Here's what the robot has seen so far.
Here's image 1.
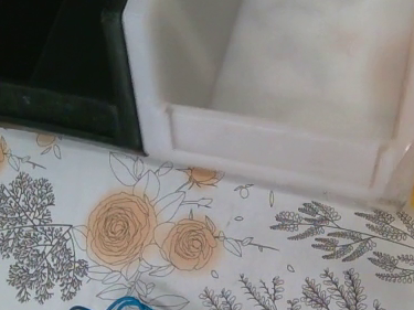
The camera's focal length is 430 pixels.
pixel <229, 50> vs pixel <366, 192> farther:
pixel <229, 50>
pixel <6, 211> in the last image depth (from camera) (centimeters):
26.2
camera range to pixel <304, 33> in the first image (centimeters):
23.6
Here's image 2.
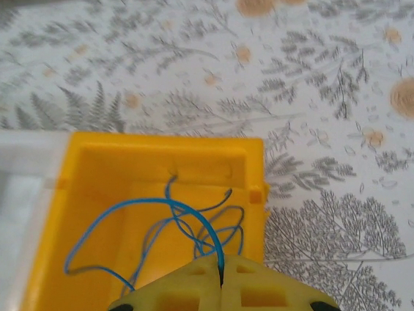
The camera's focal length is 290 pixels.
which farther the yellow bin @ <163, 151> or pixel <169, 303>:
yellow bin @ <163, 151>
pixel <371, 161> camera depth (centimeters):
22.3
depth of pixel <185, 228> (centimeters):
22.4
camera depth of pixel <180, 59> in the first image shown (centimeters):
19.6
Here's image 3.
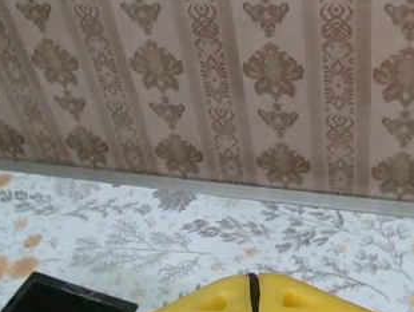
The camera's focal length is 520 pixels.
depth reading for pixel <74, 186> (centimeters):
72.5
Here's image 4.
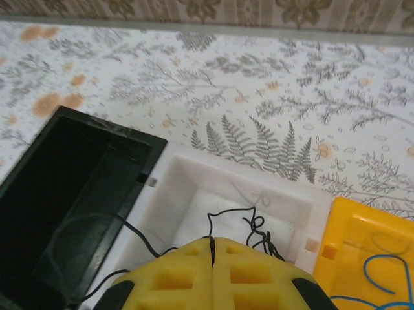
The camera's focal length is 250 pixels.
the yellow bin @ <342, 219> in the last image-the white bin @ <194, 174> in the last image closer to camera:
yellow bin
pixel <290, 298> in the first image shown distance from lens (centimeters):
19.4
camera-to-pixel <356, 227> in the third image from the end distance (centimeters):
20.7
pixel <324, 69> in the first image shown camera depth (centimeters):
22.5
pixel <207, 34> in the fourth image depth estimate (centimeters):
34.9
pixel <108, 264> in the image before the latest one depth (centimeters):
61.5
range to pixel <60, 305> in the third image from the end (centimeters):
16.3
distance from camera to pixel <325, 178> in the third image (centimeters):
64.3
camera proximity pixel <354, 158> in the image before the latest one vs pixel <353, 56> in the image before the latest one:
pixel <353, 56> in the image before the latest one
